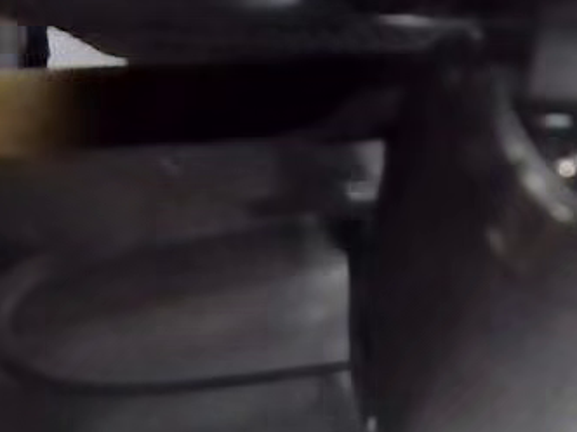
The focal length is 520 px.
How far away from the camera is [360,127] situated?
0.065 metres

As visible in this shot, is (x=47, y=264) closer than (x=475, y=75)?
No

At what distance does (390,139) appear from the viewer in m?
0.064

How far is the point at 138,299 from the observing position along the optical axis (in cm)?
7.9

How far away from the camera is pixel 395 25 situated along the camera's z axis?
0.184 ft

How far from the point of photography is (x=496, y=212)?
1.86 inches

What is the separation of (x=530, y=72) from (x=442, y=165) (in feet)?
0.039

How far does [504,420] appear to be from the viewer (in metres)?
0.063

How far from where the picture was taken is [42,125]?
0.069 m

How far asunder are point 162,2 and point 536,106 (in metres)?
0.040

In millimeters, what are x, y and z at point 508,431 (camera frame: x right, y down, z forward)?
(26, 25, 64)

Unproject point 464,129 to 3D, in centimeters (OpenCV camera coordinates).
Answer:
(1.7, -0.8, 4.8)

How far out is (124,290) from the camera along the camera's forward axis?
79 mm

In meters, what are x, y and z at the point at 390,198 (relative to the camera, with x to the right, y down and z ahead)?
(0.012, -0.002, 0.063)

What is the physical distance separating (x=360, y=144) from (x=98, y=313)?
4.8 centimetres

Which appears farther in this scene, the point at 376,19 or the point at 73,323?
the point at 73,323

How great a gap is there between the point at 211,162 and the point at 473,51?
0.034 metres

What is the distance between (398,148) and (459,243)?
1.4 centimetres

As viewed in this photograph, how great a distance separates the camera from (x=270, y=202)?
0.233 feet

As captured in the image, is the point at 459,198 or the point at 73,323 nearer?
the point at 459,198
